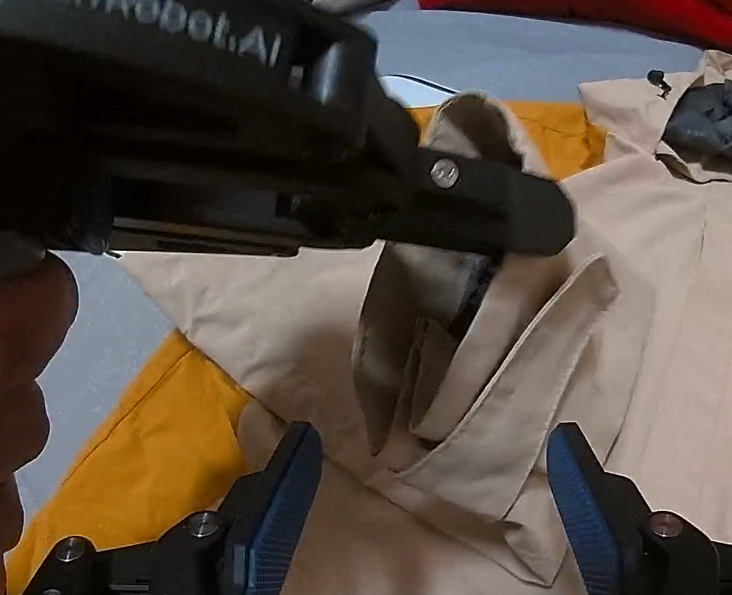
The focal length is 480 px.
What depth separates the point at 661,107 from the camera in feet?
0.958

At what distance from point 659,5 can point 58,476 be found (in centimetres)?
78.1

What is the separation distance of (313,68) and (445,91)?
1.501 feet

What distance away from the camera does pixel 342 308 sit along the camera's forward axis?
0.856ft

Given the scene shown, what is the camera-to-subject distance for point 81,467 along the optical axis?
0.250 metres

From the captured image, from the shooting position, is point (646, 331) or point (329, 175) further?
point (646, 331)

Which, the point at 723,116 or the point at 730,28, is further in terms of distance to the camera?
the point at 730,28

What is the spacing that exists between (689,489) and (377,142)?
21.3 centimetres

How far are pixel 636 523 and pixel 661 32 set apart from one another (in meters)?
0.661

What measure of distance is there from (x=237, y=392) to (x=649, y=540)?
0.761 feet

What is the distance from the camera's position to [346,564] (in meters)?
0.193

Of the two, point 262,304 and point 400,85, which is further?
point 400,85

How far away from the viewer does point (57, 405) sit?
0.316m

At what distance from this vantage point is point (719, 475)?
6.69 inches

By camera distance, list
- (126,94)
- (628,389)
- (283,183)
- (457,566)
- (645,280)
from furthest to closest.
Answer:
1. (645,280)
2. (628,389)
3. (457,566)
4. (283,183)
5. (126,94)

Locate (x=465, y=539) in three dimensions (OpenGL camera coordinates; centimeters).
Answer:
(4.1, -10.5, -18.7)

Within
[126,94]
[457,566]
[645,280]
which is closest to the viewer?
[126,94]

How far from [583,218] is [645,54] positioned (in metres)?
0.350

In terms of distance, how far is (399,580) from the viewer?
183mm

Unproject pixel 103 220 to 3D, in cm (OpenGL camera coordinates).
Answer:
(-5.4, 1.5, -8.6)

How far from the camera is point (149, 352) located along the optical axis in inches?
12.85

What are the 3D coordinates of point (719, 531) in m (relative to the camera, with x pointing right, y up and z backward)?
(0.156, -0.108, -0.154)

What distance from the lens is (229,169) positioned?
0.190 ft
